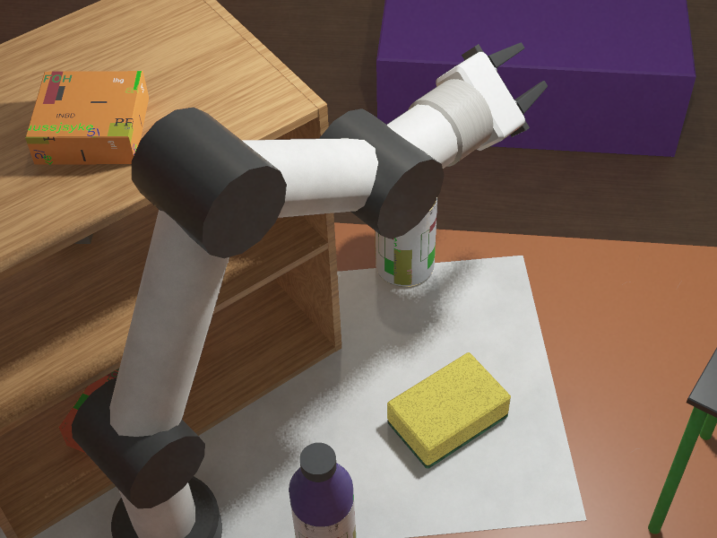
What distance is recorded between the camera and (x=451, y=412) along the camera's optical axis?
43.55 inches

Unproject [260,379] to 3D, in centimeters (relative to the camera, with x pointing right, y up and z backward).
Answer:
(-10.2, -11.5, -117.1)

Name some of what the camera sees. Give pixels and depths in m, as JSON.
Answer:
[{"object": "box", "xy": [88, 117], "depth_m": 0.887}, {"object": "sponge", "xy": [448, 410], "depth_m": 1.108}]

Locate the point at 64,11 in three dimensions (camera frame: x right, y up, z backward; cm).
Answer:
(-74.2, 64.9, -285.3)

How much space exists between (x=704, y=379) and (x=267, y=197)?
14.73 inches

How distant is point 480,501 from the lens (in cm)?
108.7

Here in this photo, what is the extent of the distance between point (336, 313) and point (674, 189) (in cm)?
146.1

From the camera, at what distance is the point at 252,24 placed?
9.192ft

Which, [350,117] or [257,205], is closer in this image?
[257,205]

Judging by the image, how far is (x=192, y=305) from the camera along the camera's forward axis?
2.735 feet

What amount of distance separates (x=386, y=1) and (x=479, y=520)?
1619 millimetres

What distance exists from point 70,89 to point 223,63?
0.443 feet

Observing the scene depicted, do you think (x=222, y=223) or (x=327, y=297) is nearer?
(x=222, y=223)

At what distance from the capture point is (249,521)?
3.542 feet

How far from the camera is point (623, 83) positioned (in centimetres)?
233.1

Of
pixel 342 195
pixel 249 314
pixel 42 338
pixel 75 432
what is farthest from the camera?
pixel 249 314

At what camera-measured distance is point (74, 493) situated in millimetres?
1093

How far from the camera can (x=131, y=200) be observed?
87.2 centimetres
